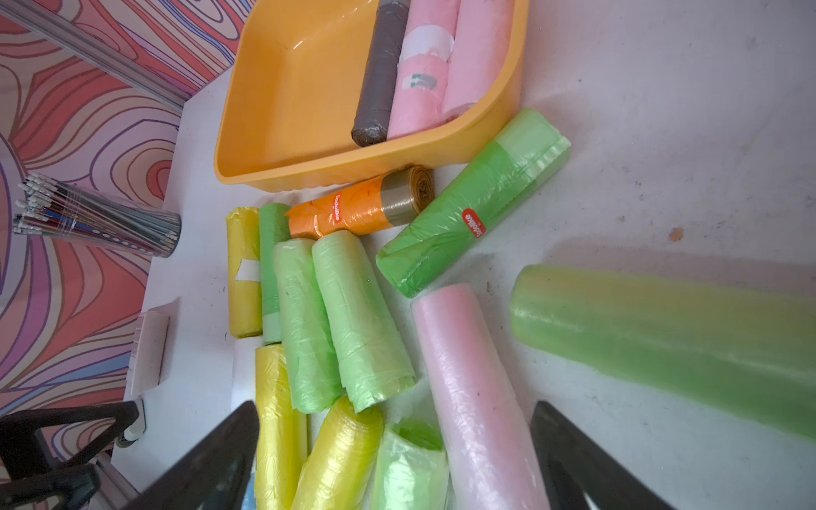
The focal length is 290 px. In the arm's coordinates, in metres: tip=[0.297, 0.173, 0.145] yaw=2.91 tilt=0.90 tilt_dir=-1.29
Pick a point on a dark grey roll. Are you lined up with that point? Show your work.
Dark grey roll: pixel (369, 130)
Going straight down, the gripper lands at: (477, 386)
Error right in the picture ≈ -0.082 m
Error up in the picture ≈ 0.196 m
Picture right, in the arm's axes = (cos(yaw), sin(yaw)) = (cos(2.91), sin(2.91)) = (-0.973, 0.230)
Picture up, in the arm's axes = (-sin(yaw), cos(yaw)) = (-0.230, -0.973)
Move = error right × picture right + error up × picture up = -0.082 × (-0.973, 0.230) + 0.196 × (-0.230, -0.973) = (0.035, -0.210) m
Goal = tip + move = (0.297, 0.173) + (0.035, -0.210) = (0.332, -0.037) m
Length of the move = √(0.035² + (-0.210)²) = 0.213 m
Lined up (within 0.02 m)? 0.213 ≥ 0.02, so no
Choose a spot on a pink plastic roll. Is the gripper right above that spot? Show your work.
Pink plastic roll: pixel (485, 432)
Going straight down, the gripper lands at: (477, 386)
Error right in the picture ≈ 0.002 m
Error up in the picture ≈ -0.023 m
Picture right, in the arm's axes = (cos(yaw), sin(yaw)) = (cos(2.91), sin(2.91)) = (-0.973, 0.230)
Picture up, in the arm's axes = (-sin(yaw), cos(yaw)) = (-0.230, -0.973)
Move = error right × picture right + error up × picture up = 0.002 × (-0.973, 0.230) + (-0.023) × (-0.230, -0.973) = (0.003, 0.023) m
Goal = tip + move = (0.297, 0.173) + (0.003, 0.023) = (0.300, 0.196) m
Length of the move = √(0.003² + 0.023²) = 0.023 m
Lined up (within 0.02 m)? 0.023 ≥ 0.02, so no
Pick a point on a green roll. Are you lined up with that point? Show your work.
Green roll: pixel (525, 154)
Going straight down, the gripper lands at: (477, 386)
Error right in the picture ≈ 0.041 m
Error up in the picture ≈ 0.131 m
Picture right, in the arm's axes = (cos(yaw), sin(yaw)) = (cos(2.91), sin(2.91)) = (-0.973, 0.230)
Picture up, in the arm's axes = (-sin(yaw), cos(yaw)) = (-0.230, -0.973)
Move = error right × picture right + error up × picture up = 0.041 × (-0.973, 0.230) + 0.131 × (-0.230, -0.973) = (-0.070, -0.118) m
Goal = tip + move = (0.297, 0.173) + (-0.070, -0.118) = (0.227, 0.055) m
Length of the move = √((-0.070)² + (-0.118)²) = 0.137 m
Lined up (within 0.02 m)? 0.137 ≥ 0.02, so no
